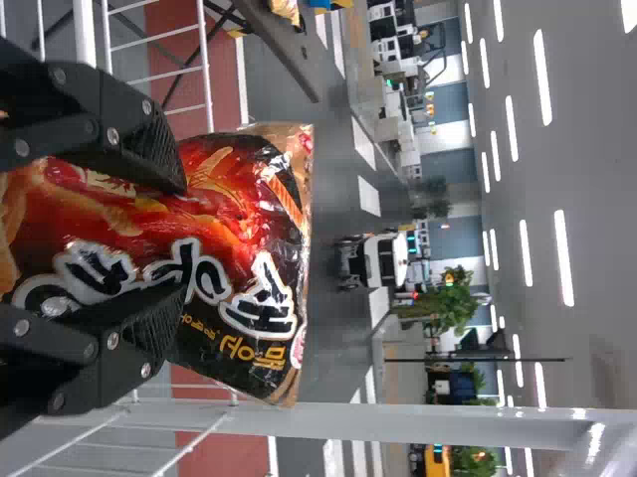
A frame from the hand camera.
Is the spot at (213, 351) nearer than 9 cm to the camera or not? Write 1 for yes and 0 for no. Answer: 0
Estimate how far the spot at (246, 375) lies from the spot at (220, 333) in the physical scene. (Unit: cm) No need to be exact. Tell me briefly. Answer: ~2 cm
What is the distance between the camera and the spot at (238, 261) in cm? No need to be exact. Tell me briefly. Answer: The depth is 17 cm.
I want to know how far the spot at (220, 333) is from the camera. (Unit: cm) No need to be exact. Tell me briefly. Answer: The depth is 18 cm.
